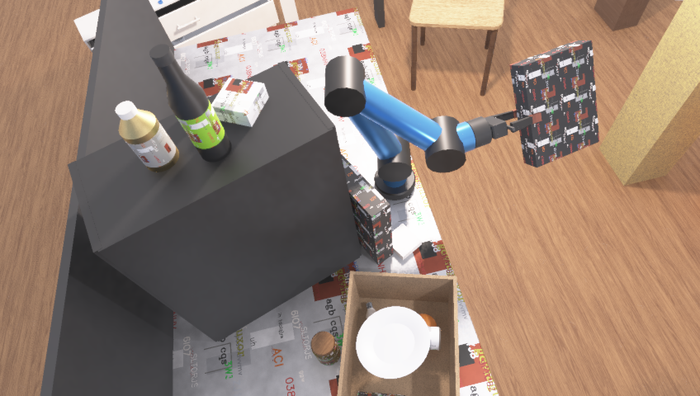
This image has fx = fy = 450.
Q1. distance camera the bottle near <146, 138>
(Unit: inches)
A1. Around 30.1 in.

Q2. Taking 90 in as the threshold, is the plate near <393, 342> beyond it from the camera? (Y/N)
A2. N.

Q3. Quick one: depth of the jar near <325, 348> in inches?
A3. Around 43.0 in.

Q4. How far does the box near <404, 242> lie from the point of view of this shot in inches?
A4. Around 51.9 in.

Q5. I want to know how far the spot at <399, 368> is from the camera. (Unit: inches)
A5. Around 39.7 in.

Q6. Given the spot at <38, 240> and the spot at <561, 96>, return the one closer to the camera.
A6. The spot at <561, 96>.

